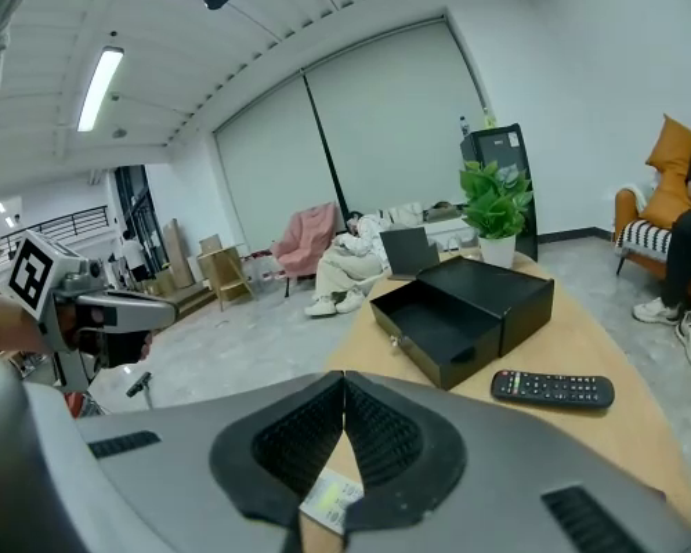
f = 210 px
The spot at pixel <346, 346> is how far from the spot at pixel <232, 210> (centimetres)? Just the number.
326
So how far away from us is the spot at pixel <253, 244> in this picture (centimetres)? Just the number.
306
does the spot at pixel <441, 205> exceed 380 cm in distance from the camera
no
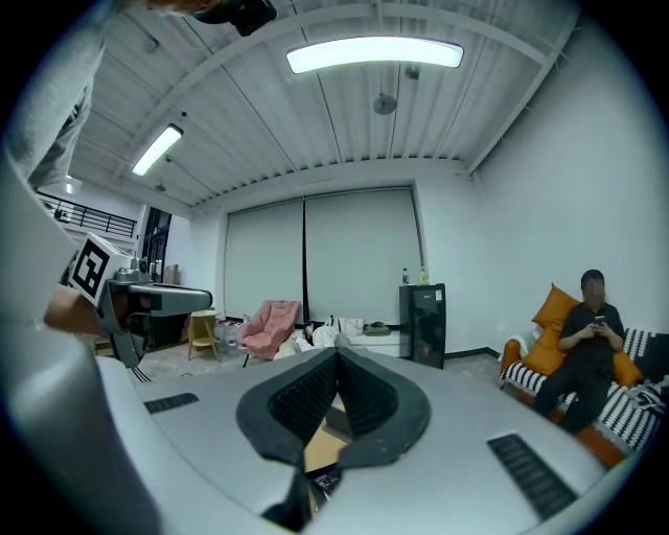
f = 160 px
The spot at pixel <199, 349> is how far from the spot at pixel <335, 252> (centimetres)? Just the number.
276
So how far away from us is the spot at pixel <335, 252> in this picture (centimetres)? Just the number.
234
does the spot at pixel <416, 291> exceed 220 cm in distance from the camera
no
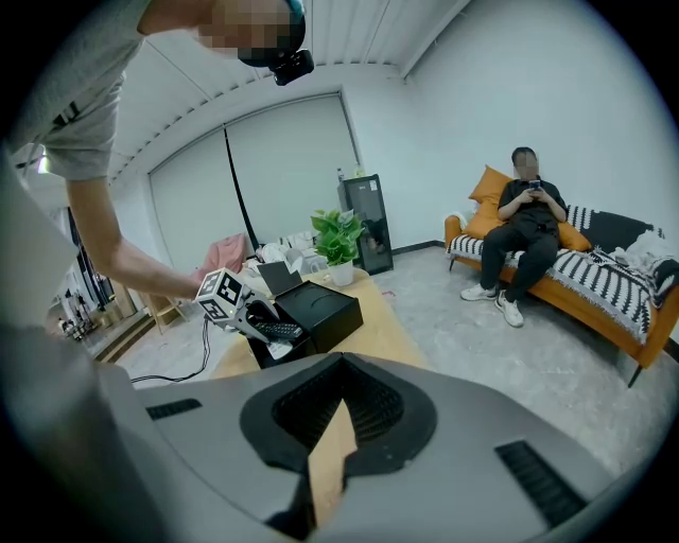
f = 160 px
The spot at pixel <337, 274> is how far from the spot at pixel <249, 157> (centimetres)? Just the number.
237
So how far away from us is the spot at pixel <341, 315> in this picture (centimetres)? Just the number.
35
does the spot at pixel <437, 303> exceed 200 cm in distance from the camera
no
